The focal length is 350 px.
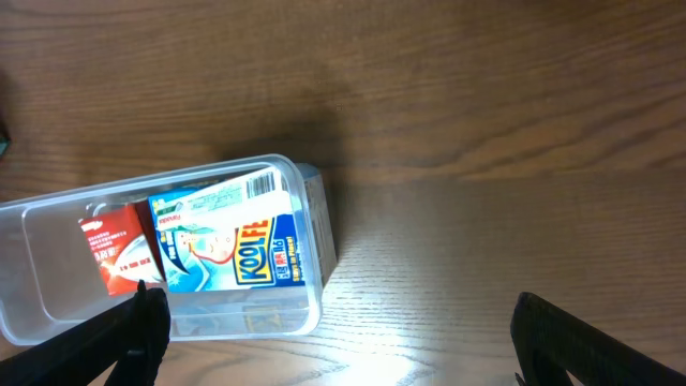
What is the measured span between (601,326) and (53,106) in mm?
602

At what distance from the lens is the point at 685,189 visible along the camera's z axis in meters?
0.267

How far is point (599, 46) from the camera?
26.7cm

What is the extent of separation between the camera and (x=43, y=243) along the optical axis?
0.355 m

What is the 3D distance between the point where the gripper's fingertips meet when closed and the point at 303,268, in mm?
166

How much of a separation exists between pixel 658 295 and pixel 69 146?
23.66 inches

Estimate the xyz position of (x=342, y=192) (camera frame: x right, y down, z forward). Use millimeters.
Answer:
(2, 1, 330)

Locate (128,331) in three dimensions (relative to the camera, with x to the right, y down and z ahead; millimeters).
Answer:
(-48, 32, 78)

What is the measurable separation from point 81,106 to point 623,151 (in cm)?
53.1

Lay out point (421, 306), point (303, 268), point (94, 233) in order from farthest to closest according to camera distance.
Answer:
point (94, 233) → point (421, 306) → point (303, 268)

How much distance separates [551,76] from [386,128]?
13.8 cm

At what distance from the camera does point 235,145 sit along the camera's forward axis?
350 mm

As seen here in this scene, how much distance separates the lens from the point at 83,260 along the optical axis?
396mm

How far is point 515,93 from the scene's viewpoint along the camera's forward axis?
285mm

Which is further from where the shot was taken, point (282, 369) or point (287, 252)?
point (282, 369)

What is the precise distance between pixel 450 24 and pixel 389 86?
0.070 m

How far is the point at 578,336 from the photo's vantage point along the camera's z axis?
71 mm

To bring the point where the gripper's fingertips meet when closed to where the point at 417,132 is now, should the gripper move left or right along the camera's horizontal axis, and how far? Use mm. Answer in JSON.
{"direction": "right", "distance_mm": 69}

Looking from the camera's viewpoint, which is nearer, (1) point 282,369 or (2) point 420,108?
(2) point 420,108

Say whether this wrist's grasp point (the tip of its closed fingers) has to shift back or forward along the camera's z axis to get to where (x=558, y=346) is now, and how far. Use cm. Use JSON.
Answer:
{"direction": "back", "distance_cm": 1.8}

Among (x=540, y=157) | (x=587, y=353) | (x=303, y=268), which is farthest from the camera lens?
(x=540, y=157)

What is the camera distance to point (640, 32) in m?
0.260

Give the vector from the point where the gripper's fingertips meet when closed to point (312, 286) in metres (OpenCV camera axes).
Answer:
(-0.020, 0.036, 0.163)

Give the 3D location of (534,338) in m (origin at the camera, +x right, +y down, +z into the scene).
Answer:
(0.048, 0.036, 0.086)

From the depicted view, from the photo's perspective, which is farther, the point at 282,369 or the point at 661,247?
the point at 282,369

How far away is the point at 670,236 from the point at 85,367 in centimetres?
37.3

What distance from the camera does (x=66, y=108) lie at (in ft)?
1.288
